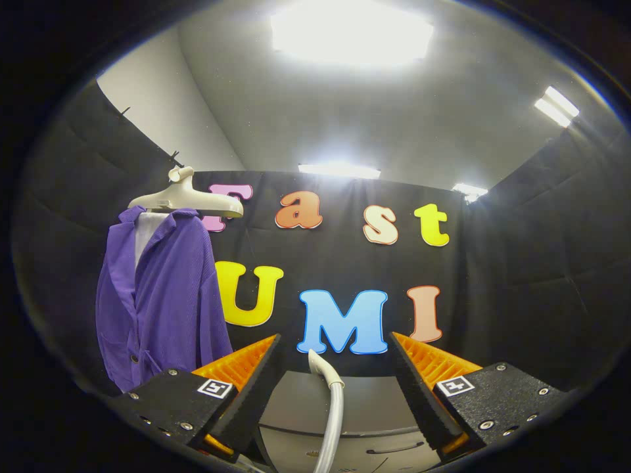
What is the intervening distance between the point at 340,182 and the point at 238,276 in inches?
28.95

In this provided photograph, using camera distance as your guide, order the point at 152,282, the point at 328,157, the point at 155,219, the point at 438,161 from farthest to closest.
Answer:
the point at 328,157 > the point at 438,161 > the point at 155,219 > the point at 152,282

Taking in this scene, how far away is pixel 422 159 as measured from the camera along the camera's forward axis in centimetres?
233.9

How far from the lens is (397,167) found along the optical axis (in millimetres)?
2610

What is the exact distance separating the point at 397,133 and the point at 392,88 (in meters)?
0.693

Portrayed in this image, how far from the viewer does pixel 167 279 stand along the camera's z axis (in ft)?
1.070

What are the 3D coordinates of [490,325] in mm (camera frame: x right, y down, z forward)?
(687, 403, 569)

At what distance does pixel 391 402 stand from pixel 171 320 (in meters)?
0.493

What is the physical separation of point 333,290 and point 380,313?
0.684 ft

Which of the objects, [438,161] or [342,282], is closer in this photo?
[342,282]

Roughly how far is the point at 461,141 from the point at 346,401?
2.770m

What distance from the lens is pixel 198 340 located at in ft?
0.998

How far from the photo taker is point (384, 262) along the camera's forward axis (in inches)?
33.78

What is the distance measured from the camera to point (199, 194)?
1.474 ft

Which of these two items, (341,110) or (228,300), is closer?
(228,300)

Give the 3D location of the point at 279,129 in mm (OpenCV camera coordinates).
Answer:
(-470, -1510, 2335)

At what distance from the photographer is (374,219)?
3.202 ft

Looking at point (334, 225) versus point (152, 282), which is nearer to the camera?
point (152, 282)

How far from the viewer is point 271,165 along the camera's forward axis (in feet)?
10.155

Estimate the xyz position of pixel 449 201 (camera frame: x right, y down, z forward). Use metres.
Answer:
(0.701, -0.223, 0.970)

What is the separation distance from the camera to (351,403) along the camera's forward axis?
327mm

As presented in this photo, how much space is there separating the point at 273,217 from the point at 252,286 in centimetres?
38.1

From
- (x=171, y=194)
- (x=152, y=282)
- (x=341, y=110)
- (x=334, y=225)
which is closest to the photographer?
(x=152, y=282)
